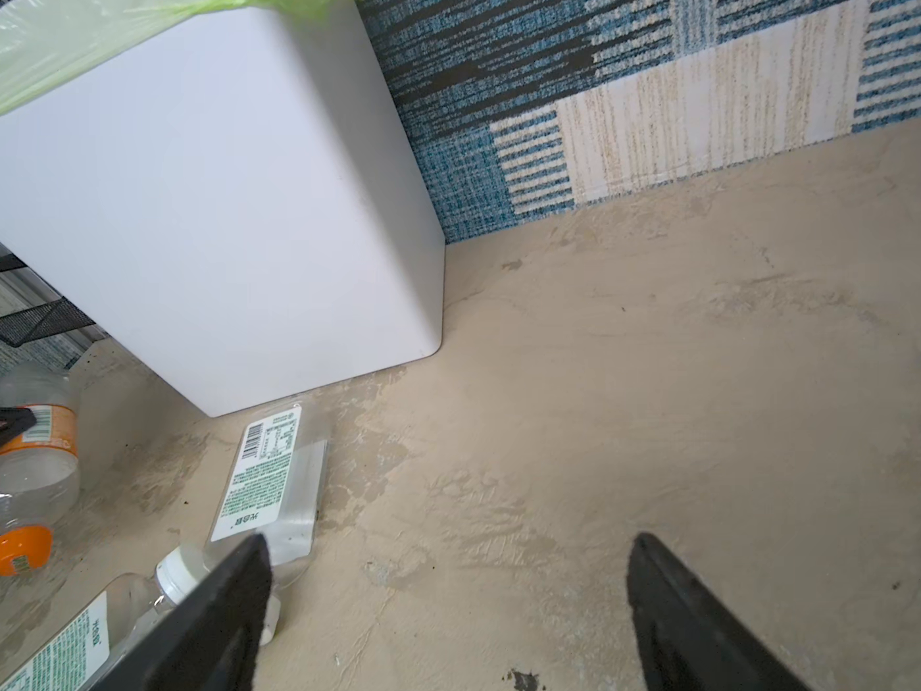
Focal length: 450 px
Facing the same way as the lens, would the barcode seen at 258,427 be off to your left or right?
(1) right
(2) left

(2) left

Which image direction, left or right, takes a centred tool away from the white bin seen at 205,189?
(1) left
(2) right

(2) right

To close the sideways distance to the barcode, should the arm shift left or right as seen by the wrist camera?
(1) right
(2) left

(2) left

